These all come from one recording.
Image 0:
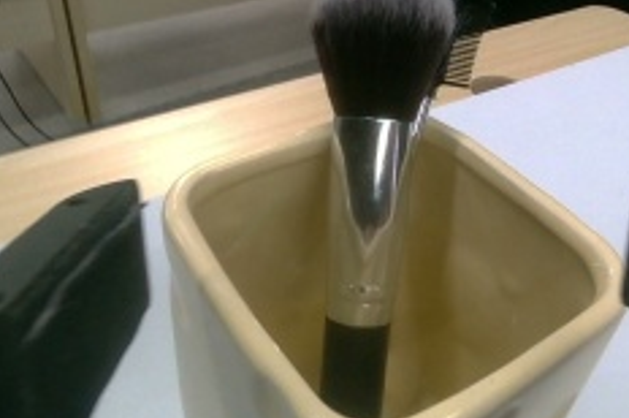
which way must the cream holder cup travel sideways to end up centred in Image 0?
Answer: left
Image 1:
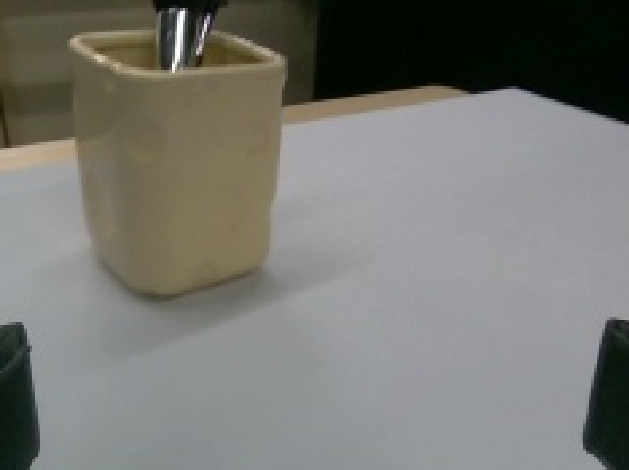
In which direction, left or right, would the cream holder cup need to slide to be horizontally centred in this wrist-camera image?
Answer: right
